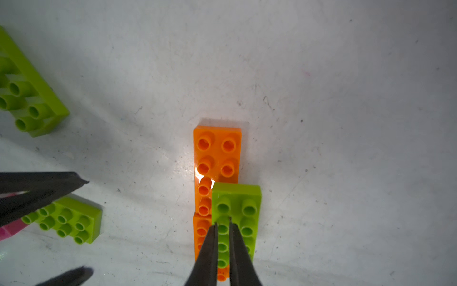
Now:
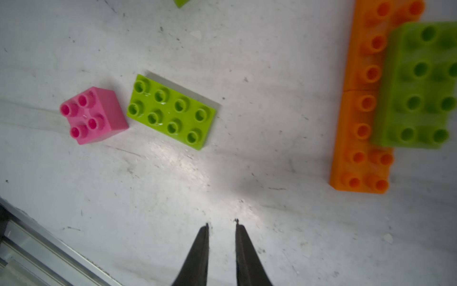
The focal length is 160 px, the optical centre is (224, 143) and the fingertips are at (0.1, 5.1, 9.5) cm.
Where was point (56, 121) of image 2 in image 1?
out of view
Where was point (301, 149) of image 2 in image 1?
[173, 238]
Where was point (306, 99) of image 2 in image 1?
[169, 206]
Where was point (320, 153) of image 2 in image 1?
[188, 242]
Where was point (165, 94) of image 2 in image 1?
[47, 210]
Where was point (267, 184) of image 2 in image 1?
[154, 259]
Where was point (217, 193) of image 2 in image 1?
[119, 263]
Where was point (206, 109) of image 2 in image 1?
[87, 219]
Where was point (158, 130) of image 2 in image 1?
[53, 231]
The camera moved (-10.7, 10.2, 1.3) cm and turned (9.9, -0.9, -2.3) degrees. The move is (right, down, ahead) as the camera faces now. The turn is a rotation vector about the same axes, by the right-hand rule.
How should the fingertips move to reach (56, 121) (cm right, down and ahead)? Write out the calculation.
Match in image 1: out of view, so can't triangulate
Estimated depth ~ 14.2 cm
Right of the camera ~ -15.0 cm
Down from the camera ~ -1.8 cm
Offset = (right, down, depth) - fingertips = (-15.0, -1.8, 14.2) - (0.1, 5.1, 9.5) = (-15.1, -6.9, 4.7) cm
Would closing now pinch that exact spot? no
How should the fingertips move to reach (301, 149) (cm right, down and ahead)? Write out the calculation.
Match in image 1: (173, 238)
Lens distortion: small
With the camera's turn undone = (173, 238) rotated by (-9.9, 0.9, 2.3) degrees = (164, 277)
Parallax in x = 164 - 301 = -137 px
Pixels from centre = 164 - 224 = -60 px
Depth = (focal length * move right - pixels from centre * move ahead) / parallax = (160 * (-10.7) - (-60) * 1.3) / (-137) = (-1712 - (-78)) / (-137) = -1634 / (-137) = 11.9 cm
Right of the camera = (x - centre x) * depth / focal length = (301 - 224) * 11.9 / 160 = 5.7 cm
Down from the camera = (y - centre y) * depth / focal length = (149 - 143) * 11.9 / 160 = 0.4 cm
Offset = (right, down, depth) - fingertips = (5.7, 0.4, 11.9) - (0.1, 5.1, 9.5) = (5.6, -4.7, 2.4) cm
Would closing now pinch that exact spot? no
